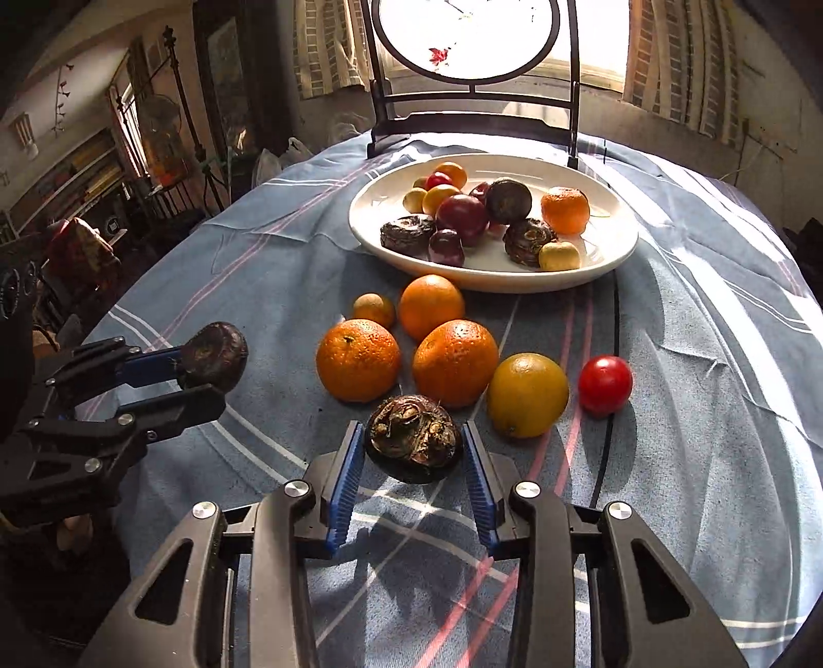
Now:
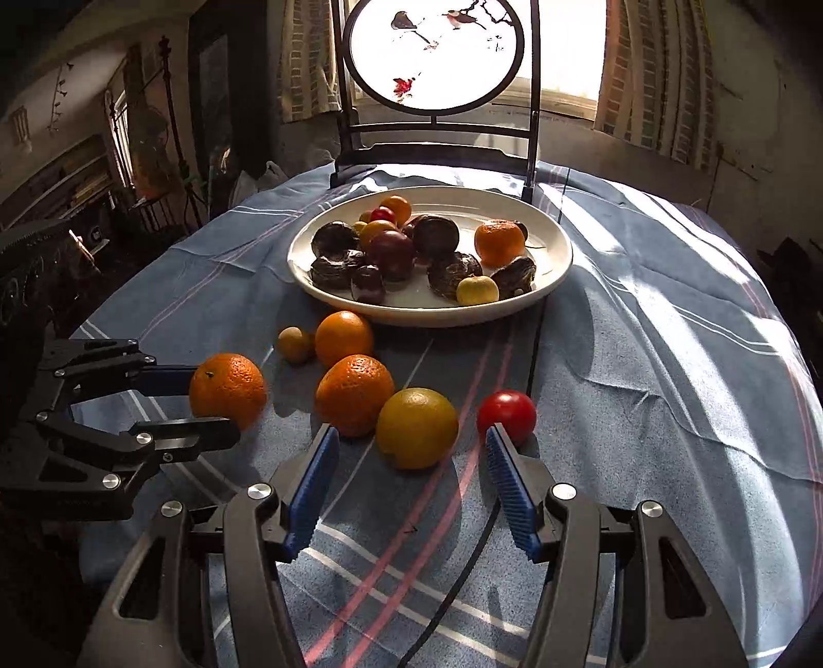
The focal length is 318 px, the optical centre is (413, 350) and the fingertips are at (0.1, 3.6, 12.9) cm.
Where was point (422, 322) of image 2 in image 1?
[509, 288]
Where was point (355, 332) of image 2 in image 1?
[446, 297]
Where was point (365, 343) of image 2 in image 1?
[457, 308]
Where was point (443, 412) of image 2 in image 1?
[555, 378]
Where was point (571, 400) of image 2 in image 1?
[658, 366]
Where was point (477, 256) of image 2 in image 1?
[546, 223]
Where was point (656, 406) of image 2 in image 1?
[724, 374]
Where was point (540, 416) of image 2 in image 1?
[634, 381]
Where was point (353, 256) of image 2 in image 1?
[426, 220]
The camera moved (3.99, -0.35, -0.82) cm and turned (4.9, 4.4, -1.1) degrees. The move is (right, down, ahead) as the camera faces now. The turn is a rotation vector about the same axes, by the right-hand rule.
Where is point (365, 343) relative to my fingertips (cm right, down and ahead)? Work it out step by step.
Match in image 1: (457, 308)
Lens distortion: small
Without the rotation = (457, 308) rotated by (-4.9, -4.4, 1.1) degrees = (433, 336)
Parallax in x = 433 - 365 = 68 px
Pixels from centre = 433 - 413 = 20 px
Depth = (focal length · move right - pixels from centre · move ahead) / parallax = (318 · 3.99 - 20 · (-0.82)) / 68 = (1268.82 - (-16.4)) / 68 = 1285.22 / 68 = 18.9 cm
Right of the camera = (x - centre x) · depth / focal length = (365 - 413) · 18.9 / 318 = -2.9 cm
Down from the camera = (y - centre y) · depth / focal length = (343 - 350) · 18.9 / 318 = -0.4 cm
Offset = (right, down, depth) - fingertips = (-2.9, -0.4, 18.9) - (0.1, 3.6, 12.9) = (-3.0, -4.0, 6.0) cm
Is that point where the fingertips would close? no
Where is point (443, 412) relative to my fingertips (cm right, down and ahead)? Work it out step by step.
Match in image 1: (555, 378)
Lens distortion: too large to triangulate
Estimated depth ≈ 13.9 cm
Right of the camera = (x - centre x) · depth / focal length = (443 - 413) · 13.9 / 318 = 1.3 cm
Down from the camera = (y - centre y) · depth / focal length = (412 - 350) · 13.9 / 318 = 2.7 cm
Offset = (right, down, depth) - fingertips = (1.3, 2.7, 13.9) - (0.1, 3.6, 12.9) = (1.2, -0.9, 1.0) cm
Is that point where the fingertips would close? maybe
